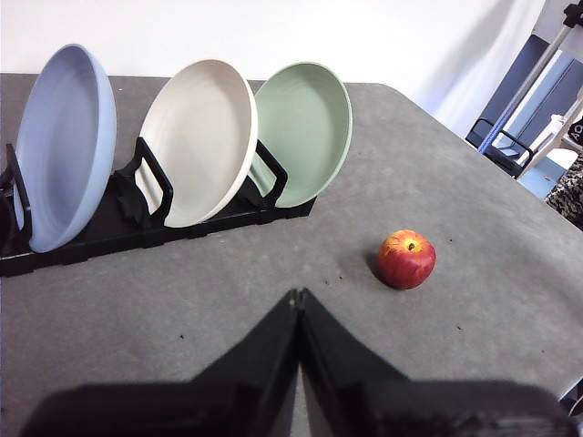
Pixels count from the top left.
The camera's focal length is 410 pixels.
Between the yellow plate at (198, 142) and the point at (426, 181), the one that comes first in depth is the yellow plate at (198, 142).
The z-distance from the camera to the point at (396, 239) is 53.9 centimetres.
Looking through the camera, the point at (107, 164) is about 35.5 centimetres away.
